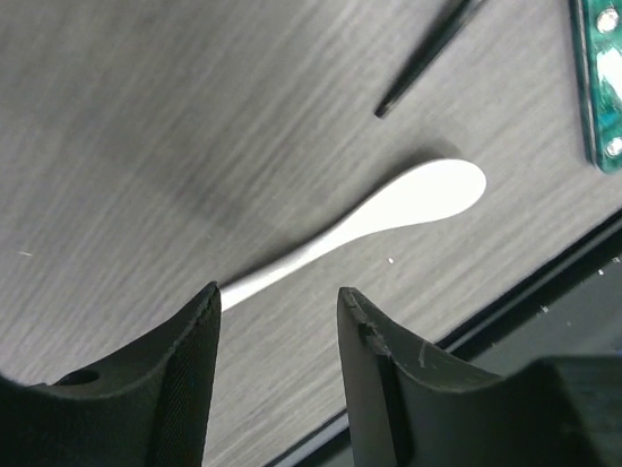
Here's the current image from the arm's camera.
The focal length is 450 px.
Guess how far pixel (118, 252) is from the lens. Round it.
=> About 17 centimetres
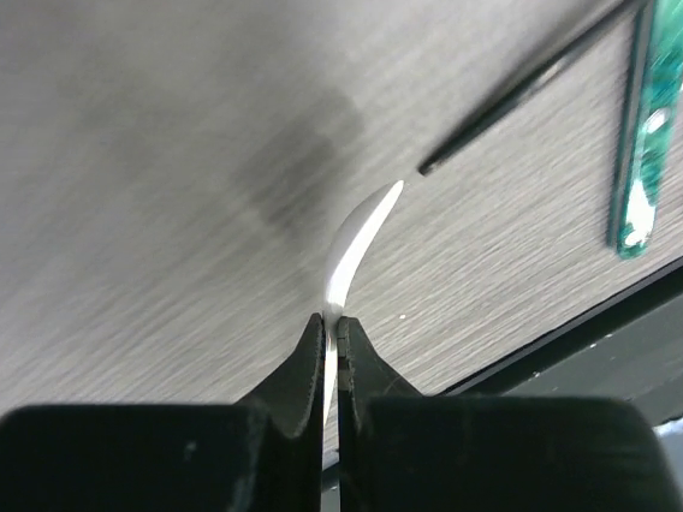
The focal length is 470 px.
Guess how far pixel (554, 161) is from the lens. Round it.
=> About 15 centimetres
